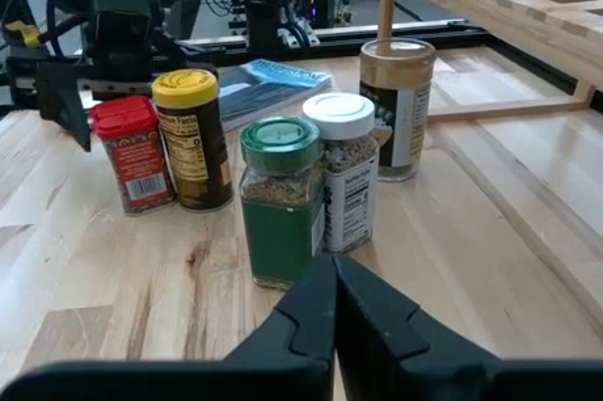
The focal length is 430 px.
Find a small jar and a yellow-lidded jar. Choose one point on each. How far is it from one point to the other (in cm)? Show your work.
Small jar: at (341, 112), depth ~ 25.7 cm
Yellow-lidded jar: at (184, 89), depth ~ 29.5 cm
Difference in the image plane ~ 10.7 cm
Depth difference = 29.5 - 25.7 = 3.8 cm
Distance = sqrt(difference in the image plane**2 + depth difference**2) = sqrt(10.7**2 + 3.8**2) = 11.4 cm
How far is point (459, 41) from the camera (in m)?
0.69
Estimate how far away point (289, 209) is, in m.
0.24
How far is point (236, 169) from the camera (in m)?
0.41
